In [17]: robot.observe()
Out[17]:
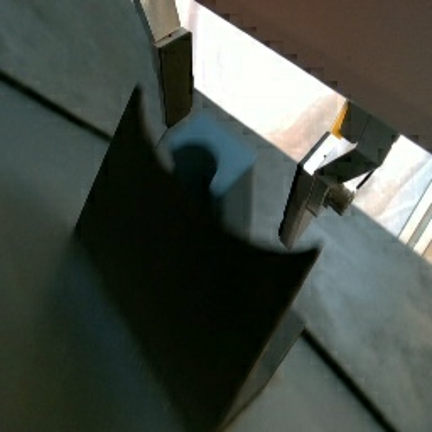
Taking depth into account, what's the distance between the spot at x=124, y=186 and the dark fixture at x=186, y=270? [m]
0.054 m
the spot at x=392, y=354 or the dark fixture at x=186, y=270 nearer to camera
The dark fixture at x=186, y=270
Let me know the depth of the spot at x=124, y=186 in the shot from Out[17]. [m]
0.144 m
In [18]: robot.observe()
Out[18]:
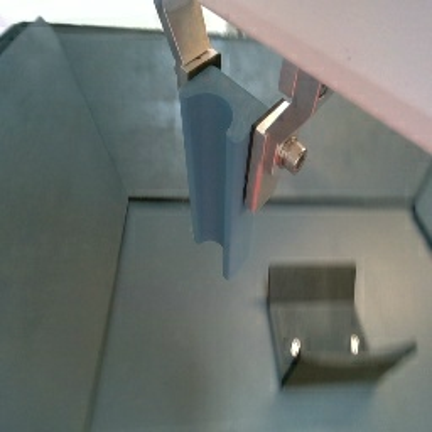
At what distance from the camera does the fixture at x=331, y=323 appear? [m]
0.338 m
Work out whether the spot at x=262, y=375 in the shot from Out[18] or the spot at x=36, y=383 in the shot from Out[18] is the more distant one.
The spot at x=262, y=375 in the shot from Out[18]
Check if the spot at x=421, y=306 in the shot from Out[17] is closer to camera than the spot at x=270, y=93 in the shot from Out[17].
Yes
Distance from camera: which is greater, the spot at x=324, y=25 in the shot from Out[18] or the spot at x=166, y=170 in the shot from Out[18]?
The spot at x=166, y=170 in the shot from Out[18]
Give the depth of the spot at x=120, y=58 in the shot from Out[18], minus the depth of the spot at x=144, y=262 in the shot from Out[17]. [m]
0.287 m
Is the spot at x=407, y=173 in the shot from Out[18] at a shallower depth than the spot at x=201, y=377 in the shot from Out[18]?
No
